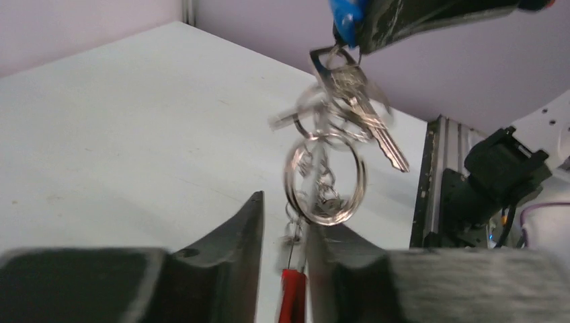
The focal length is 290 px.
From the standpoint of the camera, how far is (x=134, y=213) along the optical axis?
0.356 metres

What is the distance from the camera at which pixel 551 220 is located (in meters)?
0.465

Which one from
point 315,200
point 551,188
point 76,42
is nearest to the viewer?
point 315,200

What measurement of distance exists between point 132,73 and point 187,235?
391 millimetres

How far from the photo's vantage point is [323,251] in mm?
77

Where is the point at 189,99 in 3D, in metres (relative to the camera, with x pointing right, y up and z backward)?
(-0.184, 0.117, -0.546)

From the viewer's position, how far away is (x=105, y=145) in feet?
1.393

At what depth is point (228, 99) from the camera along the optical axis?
1.876 ft

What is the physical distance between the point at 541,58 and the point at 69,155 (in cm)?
83.4

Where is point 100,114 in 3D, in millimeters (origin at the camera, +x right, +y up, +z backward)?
(-304, 77, -468)

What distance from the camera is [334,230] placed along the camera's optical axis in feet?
0.314

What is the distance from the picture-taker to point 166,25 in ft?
2.478

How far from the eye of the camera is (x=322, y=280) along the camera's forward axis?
0.239ft

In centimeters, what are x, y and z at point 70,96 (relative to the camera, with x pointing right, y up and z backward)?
(-36.4, 11.0, -48.3)

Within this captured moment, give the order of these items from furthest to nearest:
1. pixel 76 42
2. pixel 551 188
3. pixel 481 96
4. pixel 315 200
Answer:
1. pixel 481 96
2. pixel 76 42
3. pixel 551 188
4. pixel 315 200

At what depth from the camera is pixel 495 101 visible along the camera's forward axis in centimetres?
63.1

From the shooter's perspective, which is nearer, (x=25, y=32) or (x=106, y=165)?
(x=106, y=165)

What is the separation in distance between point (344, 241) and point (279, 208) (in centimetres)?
32.7

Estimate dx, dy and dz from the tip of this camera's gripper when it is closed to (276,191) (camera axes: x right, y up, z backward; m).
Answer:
(-0.014, -0.024, -0.279)

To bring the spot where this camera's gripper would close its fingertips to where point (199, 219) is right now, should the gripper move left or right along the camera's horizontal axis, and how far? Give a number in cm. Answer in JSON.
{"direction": "left", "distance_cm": 11.0}

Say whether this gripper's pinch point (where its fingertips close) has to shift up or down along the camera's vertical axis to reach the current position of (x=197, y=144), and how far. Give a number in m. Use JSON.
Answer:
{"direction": "up", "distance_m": 0.047}

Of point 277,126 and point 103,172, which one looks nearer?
point 103,172

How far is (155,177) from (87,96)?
0.742ft

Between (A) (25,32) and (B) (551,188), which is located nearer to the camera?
(A) (25,32)

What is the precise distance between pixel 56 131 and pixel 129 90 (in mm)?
145

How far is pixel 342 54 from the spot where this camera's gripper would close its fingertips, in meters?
0.076

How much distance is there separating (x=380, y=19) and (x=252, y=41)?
767 mm
